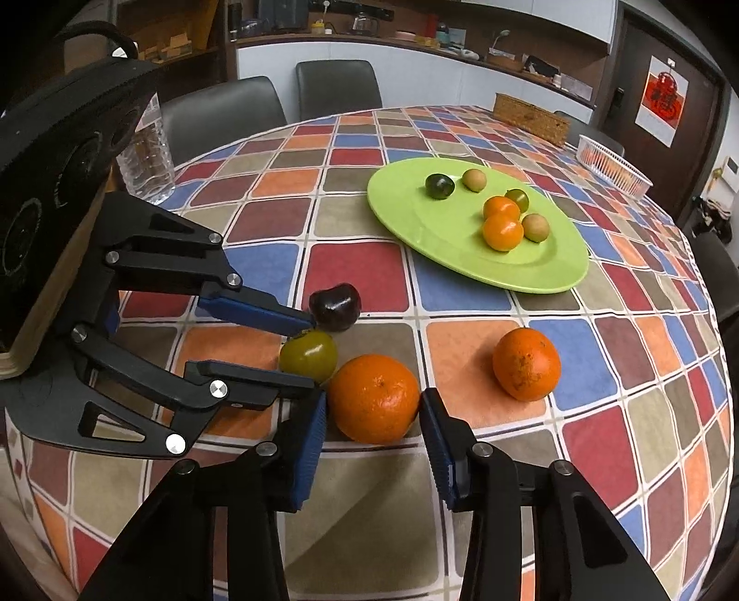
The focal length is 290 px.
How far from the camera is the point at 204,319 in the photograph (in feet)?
0.532

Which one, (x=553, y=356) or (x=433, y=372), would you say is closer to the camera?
(x=553, y=356)

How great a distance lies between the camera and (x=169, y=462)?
10.5cm

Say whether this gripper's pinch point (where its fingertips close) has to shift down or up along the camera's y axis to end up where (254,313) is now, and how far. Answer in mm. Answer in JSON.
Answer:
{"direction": "up", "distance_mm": 39}

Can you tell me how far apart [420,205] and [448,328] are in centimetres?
13.6

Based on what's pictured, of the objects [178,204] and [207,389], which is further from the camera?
[178,204]

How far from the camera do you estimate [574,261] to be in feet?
0.664

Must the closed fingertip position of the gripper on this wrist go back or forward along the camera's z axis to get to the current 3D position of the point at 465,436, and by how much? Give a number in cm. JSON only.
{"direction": "back", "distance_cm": 4.3}

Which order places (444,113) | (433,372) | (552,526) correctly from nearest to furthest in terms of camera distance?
(552,526) → (433,372) → (444,113)

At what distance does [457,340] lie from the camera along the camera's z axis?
165 millimetres

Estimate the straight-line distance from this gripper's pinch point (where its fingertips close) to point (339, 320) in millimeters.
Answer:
46

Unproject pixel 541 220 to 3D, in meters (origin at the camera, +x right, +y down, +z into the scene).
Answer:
(0.154, -0.090, 0.218)

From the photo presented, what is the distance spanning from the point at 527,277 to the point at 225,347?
206mm

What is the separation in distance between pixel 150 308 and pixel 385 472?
7.59 inches

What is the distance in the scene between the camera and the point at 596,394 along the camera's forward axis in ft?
0.476

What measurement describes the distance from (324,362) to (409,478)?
0.068 m

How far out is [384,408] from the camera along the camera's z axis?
0.352 feet

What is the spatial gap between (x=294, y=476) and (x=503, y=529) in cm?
5.7

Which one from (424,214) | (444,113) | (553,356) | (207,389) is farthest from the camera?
(444,113)

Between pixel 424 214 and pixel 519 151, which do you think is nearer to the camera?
pixel 424 214

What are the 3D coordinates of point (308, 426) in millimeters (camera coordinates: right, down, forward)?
(-23, 37, 92)

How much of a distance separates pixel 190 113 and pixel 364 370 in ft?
2.877

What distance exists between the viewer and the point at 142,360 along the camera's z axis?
76 millimetres

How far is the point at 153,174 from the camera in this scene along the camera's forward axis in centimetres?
22.7

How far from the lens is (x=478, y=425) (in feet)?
0.439

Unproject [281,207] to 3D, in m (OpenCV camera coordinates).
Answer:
(-0.086, -0.104, 0.242)

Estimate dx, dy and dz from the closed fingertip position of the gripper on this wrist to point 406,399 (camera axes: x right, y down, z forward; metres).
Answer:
(0.012, -0.004, -0.018)
